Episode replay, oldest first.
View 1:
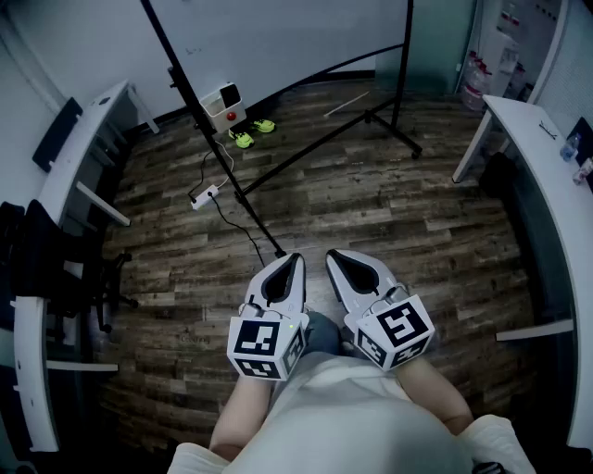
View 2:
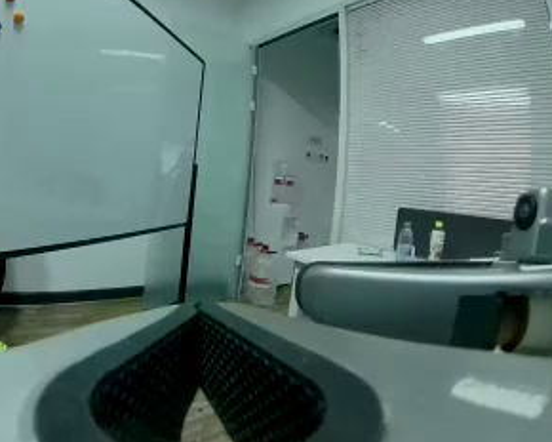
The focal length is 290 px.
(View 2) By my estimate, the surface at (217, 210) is 2.354 m from the camera.
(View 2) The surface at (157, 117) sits 1.050 m from the camera.
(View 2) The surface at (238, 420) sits 0.094 m from the camera.
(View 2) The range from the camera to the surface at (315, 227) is 3.559 m.
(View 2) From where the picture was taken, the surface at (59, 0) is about 0.481 m away.
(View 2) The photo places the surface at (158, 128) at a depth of 1.081 m.
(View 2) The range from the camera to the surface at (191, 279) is 2.208 m.
